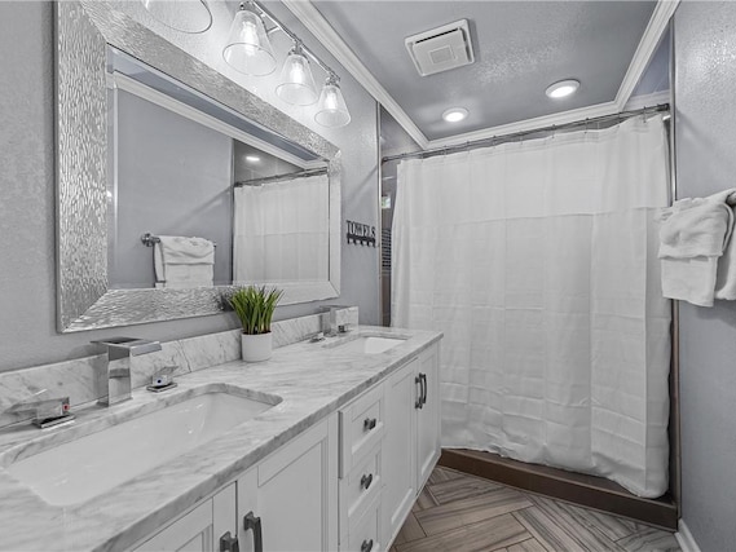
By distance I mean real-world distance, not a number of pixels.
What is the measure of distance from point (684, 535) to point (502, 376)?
95 centimetres

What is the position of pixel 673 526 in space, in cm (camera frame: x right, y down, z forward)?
(138, 113, 145)

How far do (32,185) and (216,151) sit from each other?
527 mm

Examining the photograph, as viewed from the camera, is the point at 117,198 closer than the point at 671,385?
Yes

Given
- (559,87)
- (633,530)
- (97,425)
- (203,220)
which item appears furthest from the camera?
(559,87)

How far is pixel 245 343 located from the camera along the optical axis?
45.4 inches

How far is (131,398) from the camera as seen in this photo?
83cm

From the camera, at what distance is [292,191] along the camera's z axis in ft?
5.04

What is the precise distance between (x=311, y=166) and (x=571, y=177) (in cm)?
136

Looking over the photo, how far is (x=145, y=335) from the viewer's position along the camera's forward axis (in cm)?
95

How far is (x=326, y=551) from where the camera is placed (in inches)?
32.1

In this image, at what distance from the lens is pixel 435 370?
1.65m

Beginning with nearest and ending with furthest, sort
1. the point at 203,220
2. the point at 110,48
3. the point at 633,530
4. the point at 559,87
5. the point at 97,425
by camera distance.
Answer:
the point at 97,425 → the point at 110,48 → the point at 203,220 → the point at 633,530 → the point at 559,87

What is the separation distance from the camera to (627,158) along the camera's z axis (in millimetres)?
1601

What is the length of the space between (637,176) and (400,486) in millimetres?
1774

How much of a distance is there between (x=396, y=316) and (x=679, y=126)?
1723 mm

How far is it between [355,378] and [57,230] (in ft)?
2.61

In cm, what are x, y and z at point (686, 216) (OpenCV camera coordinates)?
(112, -21, 113)

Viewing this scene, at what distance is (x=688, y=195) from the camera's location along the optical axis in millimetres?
1343

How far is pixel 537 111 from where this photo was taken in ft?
7.97

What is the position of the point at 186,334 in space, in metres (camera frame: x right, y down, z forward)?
(-0.56, 0.18, 1.07)

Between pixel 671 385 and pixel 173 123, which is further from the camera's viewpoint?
pixel 671 385
